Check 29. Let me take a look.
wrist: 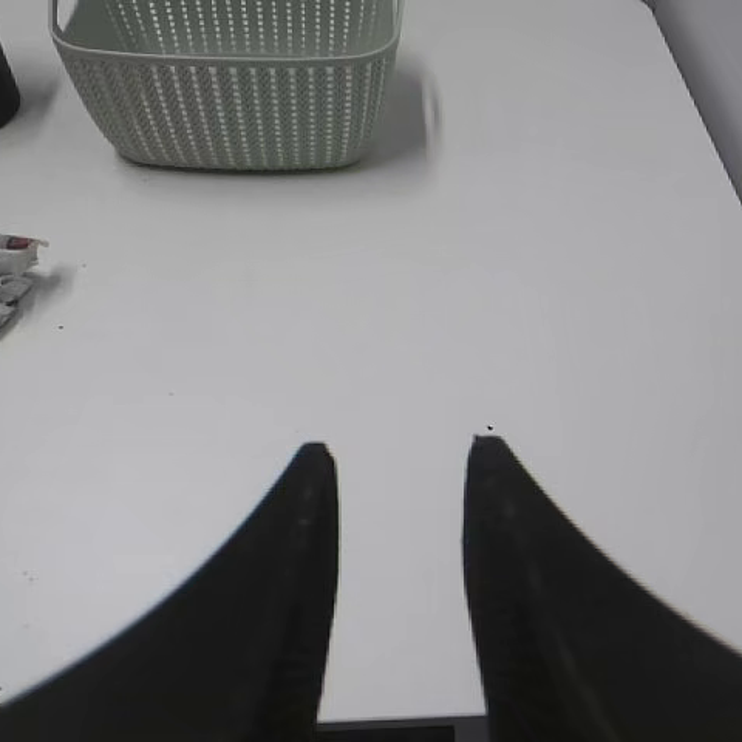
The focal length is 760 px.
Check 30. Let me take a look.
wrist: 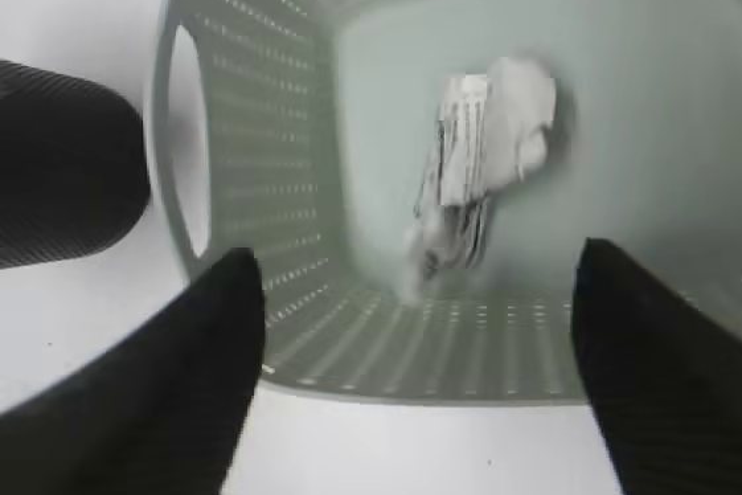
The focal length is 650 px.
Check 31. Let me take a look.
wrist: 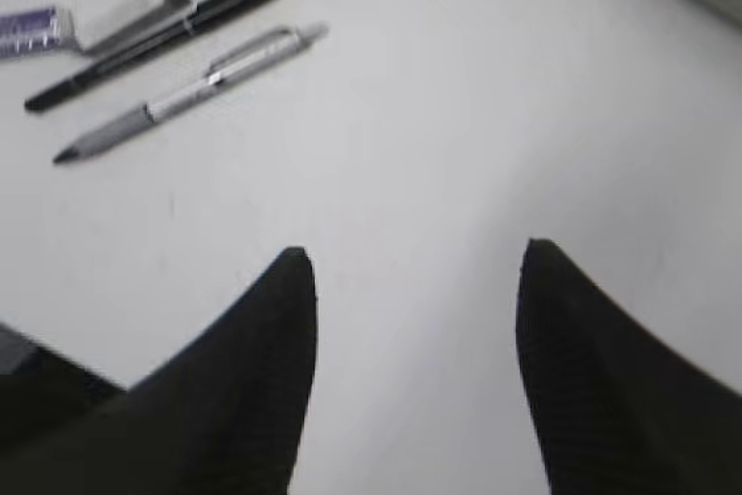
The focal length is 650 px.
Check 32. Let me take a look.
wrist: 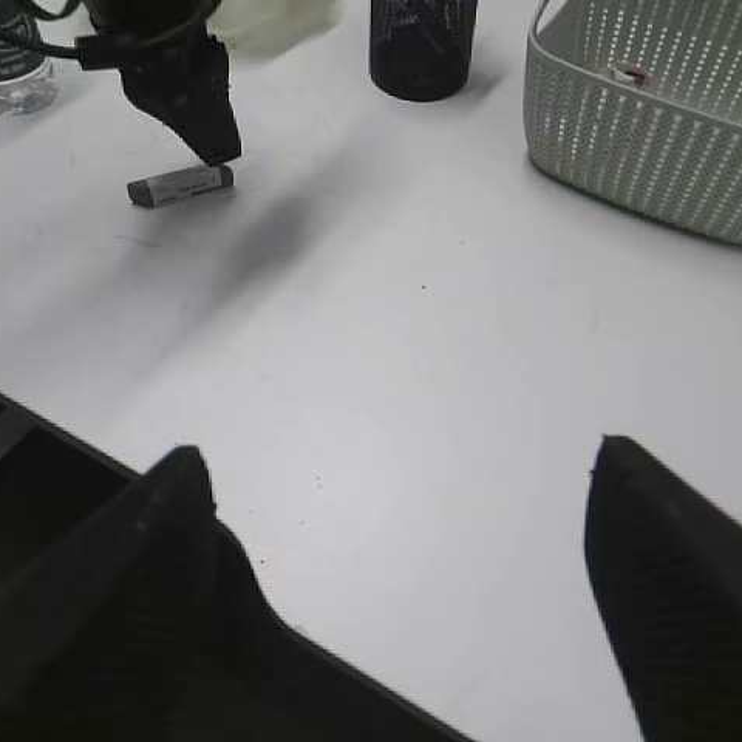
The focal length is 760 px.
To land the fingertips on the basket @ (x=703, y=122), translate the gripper 6.7 inches to the right, 0.4 inches up and 13.0 inches forward.
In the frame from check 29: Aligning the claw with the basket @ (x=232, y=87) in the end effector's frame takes 3.6 inches to the left and 1.0 inches up.
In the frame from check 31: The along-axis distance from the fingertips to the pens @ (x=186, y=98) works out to 7.9 inches.
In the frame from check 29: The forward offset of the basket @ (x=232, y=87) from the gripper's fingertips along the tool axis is 14.3 inches.
